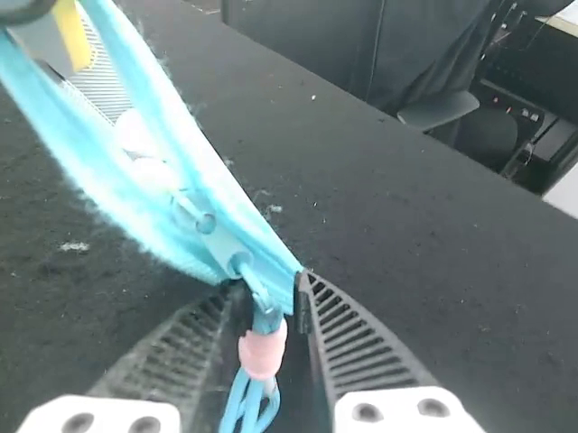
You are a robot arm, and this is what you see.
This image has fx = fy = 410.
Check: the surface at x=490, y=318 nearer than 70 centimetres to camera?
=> yep
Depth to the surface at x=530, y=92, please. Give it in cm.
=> 131.4
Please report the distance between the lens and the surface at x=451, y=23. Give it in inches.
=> 25.5
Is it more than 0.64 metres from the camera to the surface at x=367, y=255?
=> nope
